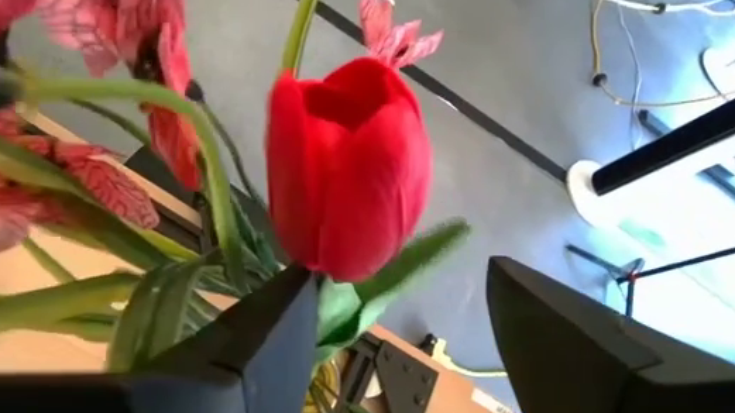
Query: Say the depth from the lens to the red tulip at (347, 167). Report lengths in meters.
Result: 0.10 m.
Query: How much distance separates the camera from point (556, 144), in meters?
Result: 1.96 m.
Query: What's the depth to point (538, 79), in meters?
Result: 2.09 m.
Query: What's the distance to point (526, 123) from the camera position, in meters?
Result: 1.94 m.
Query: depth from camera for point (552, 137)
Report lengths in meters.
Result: 1.97 m.
